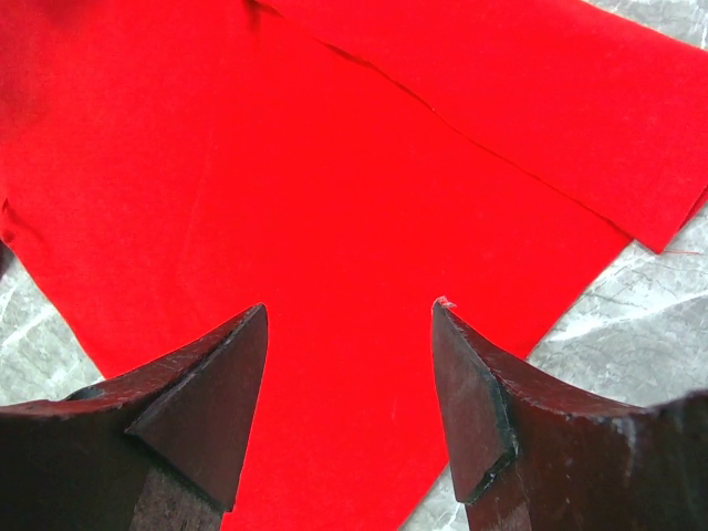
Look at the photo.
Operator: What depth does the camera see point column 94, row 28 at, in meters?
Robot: 0.350 meters
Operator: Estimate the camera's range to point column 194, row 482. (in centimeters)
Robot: 8.7 centimeters
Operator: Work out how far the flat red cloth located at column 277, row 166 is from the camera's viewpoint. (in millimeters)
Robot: 288 millimeters
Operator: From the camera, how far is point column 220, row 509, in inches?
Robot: 4.0 inches
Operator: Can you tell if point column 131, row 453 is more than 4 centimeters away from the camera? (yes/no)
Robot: Yes
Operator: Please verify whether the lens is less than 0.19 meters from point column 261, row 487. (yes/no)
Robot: No
